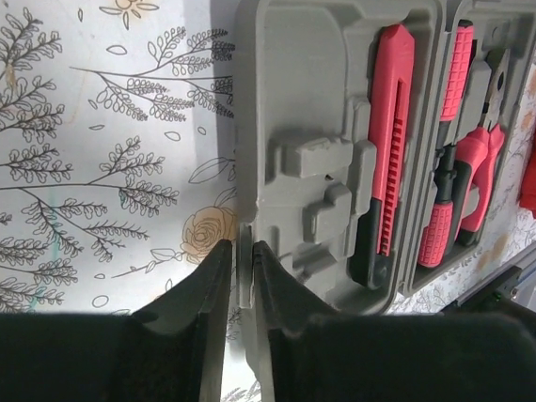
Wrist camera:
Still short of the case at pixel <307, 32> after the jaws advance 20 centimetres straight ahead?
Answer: nope
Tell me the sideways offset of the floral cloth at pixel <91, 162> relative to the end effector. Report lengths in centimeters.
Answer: 5.3 centimetres to the left
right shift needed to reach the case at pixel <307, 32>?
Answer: yep
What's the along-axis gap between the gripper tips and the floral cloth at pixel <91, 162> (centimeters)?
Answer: 1.3 centimetres
